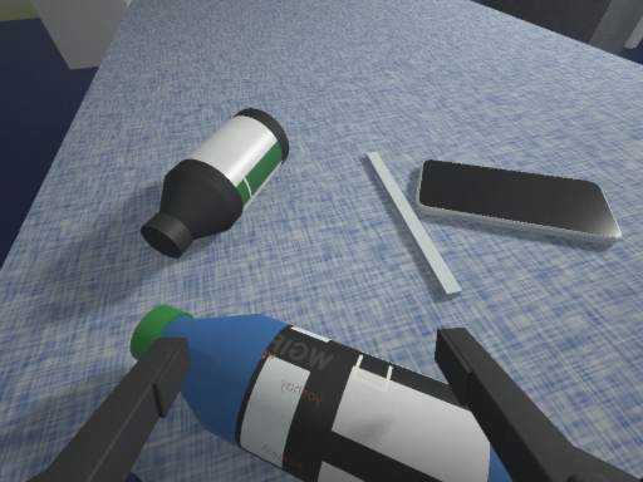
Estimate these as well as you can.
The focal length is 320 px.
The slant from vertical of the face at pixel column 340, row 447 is 56°.
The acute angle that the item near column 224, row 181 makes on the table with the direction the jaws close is 66°.
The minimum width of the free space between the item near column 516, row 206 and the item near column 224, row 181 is 11.8 centimeters.
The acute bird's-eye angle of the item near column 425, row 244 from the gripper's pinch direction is 80°.
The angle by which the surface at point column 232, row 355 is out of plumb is 85°.
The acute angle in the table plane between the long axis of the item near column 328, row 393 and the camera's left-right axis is 22°.
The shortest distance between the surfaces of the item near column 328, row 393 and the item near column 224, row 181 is 4.4 centimeters.
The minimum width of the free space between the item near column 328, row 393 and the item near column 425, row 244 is 7.1 centimeters.
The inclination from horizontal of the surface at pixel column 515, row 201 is 0°.
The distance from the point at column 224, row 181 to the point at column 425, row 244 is 15.0 centimeters.
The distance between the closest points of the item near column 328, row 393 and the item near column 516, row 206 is 14.3 centimeters.
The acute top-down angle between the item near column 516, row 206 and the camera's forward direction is 72°.
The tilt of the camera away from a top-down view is 42°.
